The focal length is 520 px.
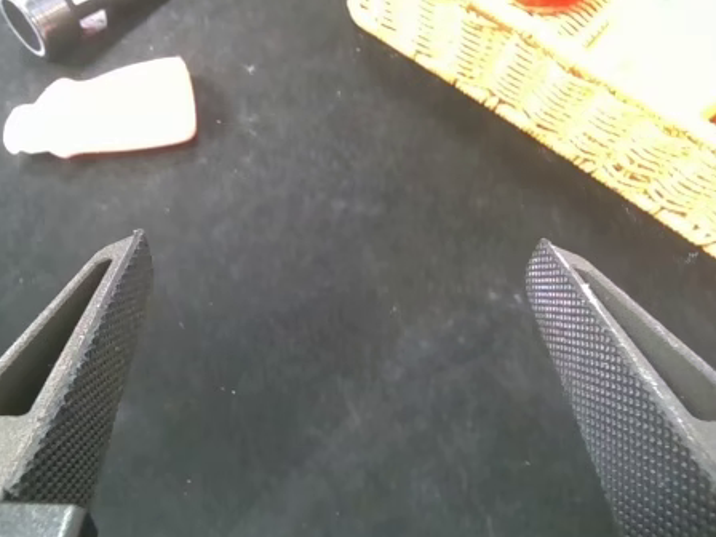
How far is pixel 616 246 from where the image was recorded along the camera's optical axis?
30.3cm

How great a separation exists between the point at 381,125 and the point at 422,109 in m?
0.028

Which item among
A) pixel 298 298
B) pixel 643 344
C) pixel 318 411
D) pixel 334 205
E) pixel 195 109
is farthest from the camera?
pixel 195 109

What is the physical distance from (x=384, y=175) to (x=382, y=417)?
0.141 metres

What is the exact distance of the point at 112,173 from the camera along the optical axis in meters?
0.312

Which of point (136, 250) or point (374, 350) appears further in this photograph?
point (374, 350)

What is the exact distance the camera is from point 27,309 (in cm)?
27.8

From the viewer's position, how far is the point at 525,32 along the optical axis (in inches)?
10.68

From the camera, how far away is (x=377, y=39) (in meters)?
0.353

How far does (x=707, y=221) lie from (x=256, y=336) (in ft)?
0.793

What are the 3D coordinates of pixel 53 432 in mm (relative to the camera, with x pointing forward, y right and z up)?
(73, -46, -25)

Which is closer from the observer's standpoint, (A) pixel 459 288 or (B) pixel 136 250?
(B) pixel 136 250

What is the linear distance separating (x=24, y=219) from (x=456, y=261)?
26.0 centimetres

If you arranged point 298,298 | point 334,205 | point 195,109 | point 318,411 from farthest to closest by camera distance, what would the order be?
point 195,109, point 334,205, point 298,298, point 318,411

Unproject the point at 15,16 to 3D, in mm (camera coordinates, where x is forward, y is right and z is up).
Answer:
(332, -234, 173)

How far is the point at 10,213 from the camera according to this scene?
0.987 ft

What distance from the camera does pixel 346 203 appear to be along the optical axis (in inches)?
12.10

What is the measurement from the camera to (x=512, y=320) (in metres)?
0.284

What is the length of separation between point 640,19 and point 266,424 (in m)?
0.315

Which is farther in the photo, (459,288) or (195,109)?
(195,109)

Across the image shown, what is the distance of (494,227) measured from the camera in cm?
30.4

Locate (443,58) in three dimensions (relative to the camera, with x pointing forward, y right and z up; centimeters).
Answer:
(32.7, 5.1, 12.8)
